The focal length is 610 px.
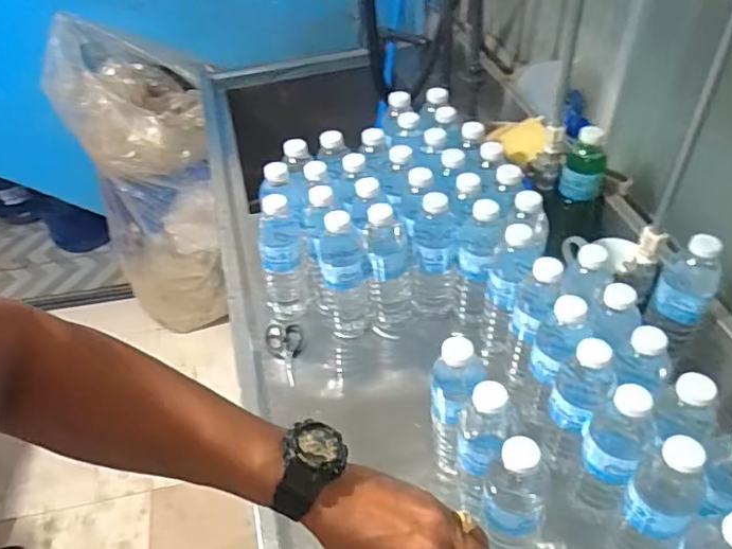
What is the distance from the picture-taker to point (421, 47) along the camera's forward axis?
139.1cm

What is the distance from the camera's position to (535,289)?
2.459 ft

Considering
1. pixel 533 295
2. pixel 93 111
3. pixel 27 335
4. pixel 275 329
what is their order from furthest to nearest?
pixel 93 111 > pixel 275 329 > pixel 533 295 > pixel 27 335

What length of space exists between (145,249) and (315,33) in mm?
775

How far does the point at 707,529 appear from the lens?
548 millimetres

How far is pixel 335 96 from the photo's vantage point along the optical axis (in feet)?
5.018

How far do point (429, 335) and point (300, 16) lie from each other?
3.570 ft

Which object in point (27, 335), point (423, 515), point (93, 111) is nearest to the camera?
point (27, 335)

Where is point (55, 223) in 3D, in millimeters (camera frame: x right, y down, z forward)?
(-1180, -195, 2286)

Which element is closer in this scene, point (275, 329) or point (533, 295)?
point (533, 295)

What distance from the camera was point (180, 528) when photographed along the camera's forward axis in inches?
60.35

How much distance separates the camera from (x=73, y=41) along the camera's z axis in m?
1.481

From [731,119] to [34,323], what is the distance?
0.948 m

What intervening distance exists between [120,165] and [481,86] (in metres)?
0.944

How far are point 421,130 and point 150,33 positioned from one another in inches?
38.70

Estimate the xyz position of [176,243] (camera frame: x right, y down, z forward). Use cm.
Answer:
(-53.7, -8.9, 171.6)

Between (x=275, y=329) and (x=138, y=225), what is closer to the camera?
(x=275, y=329)

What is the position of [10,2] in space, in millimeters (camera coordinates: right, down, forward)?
(-822, -627, 1383)

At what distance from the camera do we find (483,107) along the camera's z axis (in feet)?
3.731

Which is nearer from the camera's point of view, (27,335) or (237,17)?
(27,335)

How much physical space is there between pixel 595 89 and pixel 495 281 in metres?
0.529

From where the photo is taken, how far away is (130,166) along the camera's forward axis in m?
1.540

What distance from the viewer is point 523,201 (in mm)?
783
